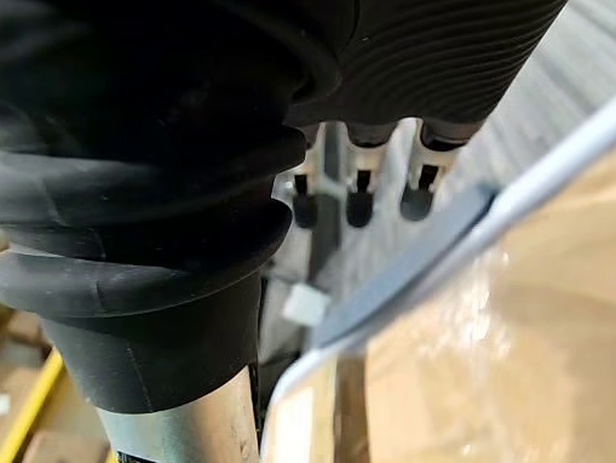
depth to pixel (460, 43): 7.2 centimeters
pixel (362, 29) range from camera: 6.5 centimeters
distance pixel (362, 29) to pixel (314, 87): 1.2 centimeters
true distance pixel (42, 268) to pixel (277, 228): 3.9 centimeters
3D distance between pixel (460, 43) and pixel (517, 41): 1.2 centimeters
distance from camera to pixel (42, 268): 5.7 centimeters
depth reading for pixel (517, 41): 7.3 centimeters
